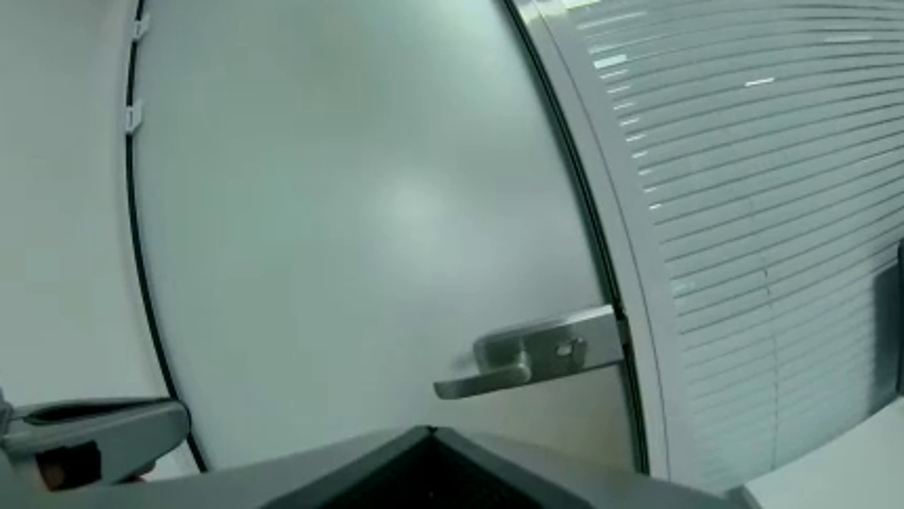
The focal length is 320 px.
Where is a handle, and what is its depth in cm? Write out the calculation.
Pixel: (528, 354)
Endpoints: (520, 327), (533, 383)
Size in the image = sqrt((533 - 520)**2 + (383 - 327)**2) = 57 px
Physical size ~ 6.5 cm
Depth = focal length * physical size / size in the image = 320 * 6.5 / 57 = 36.5 cm
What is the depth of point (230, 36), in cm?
48.0
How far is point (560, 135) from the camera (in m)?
0.34
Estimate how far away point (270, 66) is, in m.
0.45
